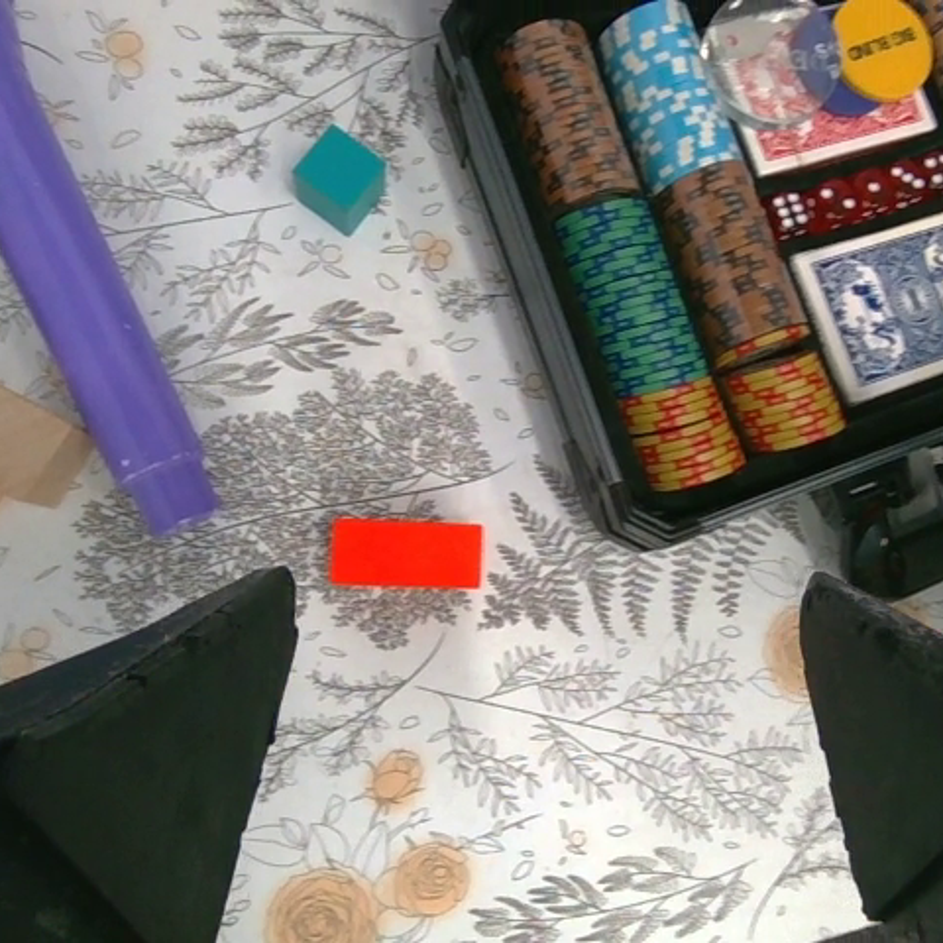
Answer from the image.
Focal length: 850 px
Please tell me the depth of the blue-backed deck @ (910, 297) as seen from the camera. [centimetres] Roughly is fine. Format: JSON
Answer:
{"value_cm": 35}
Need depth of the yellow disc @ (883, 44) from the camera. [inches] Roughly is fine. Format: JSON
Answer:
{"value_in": 14}
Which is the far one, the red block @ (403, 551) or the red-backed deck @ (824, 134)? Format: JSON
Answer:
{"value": "red-backed deck"}
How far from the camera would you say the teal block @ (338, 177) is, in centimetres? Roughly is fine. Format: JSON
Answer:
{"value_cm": 31}
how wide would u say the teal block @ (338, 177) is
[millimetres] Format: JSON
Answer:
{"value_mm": 30}
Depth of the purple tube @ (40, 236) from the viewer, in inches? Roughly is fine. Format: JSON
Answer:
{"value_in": 11}
